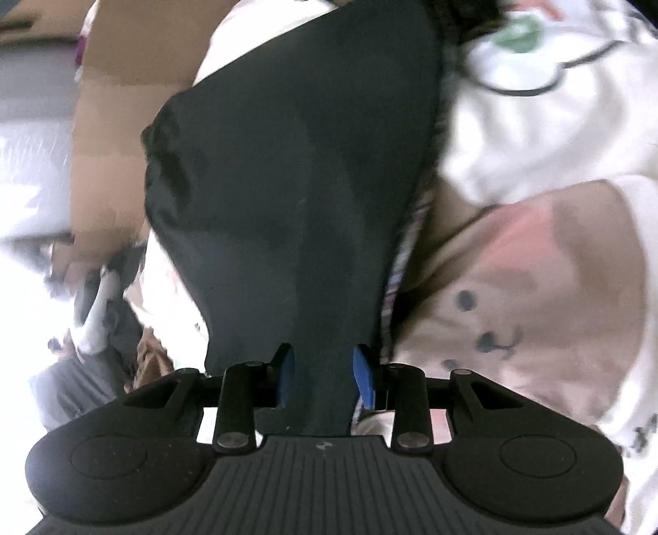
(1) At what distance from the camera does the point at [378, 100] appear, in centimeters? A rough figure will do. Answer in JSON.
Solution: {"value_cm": 15}
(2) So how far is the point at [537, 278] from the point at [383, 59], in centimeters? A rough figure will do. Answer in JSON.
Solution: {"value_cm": 14}
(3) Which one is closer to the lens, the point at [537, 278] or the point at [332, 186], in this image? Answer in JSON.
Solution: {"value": "point at [537, 278]"}
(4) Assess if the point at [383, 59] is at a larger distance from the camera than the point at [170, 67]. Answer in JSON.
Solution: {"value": false}
